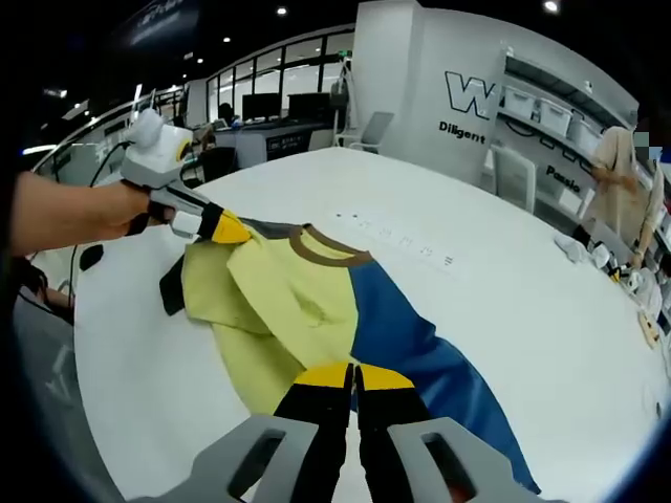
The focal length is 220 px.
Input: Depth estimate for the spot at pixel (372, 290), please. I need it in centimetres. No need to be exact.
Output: 29 cm
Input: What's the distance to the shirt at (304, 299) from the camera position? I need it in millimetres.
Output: 256 mm
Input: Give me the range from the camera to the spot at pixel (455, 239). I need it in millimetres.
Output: 410 mm
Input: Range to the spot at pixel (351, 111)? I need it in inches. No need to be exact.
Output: 80 in
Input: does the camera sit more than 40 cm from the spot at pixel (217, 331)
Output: no
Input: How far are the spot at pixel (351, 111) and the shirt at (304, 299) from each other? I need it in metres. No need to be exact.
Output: 2.48 m
